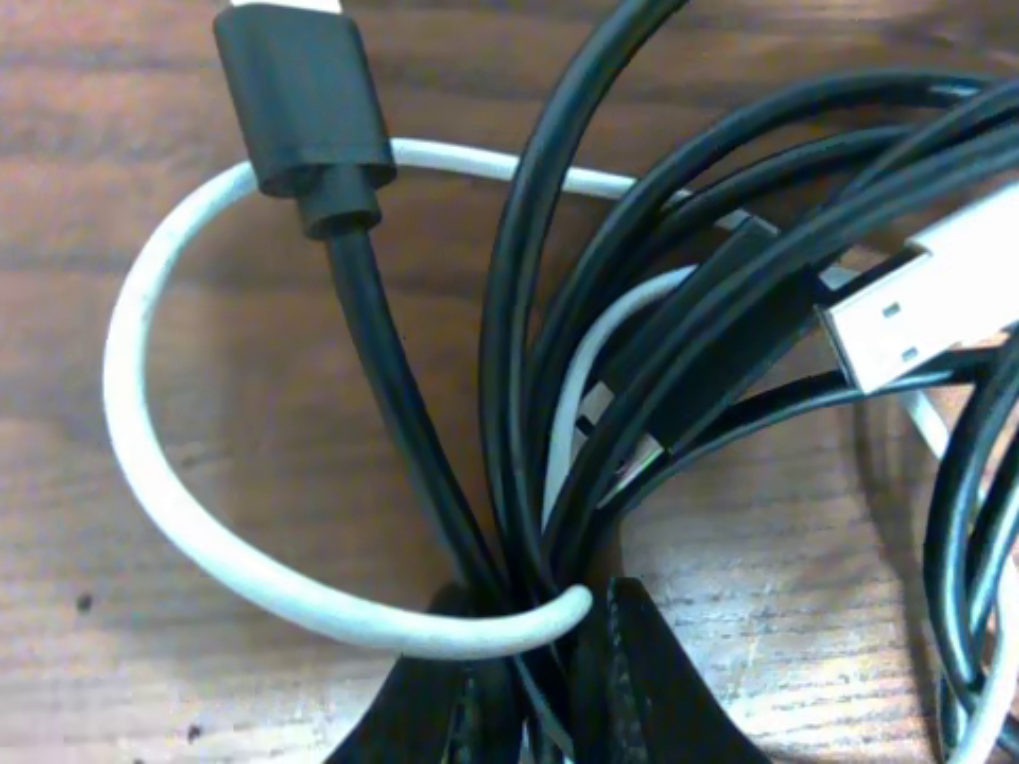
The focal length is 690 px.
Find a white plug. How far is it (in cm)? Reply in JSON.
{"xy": [933, 298], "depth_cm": 7.0}
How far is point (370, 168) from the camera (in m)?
0.068
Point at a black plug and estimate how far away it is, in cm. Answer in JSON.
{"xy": [302, 96], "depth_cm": 6.4}
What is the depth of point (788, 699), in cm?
10.4
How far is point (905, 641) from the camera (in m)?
0.104
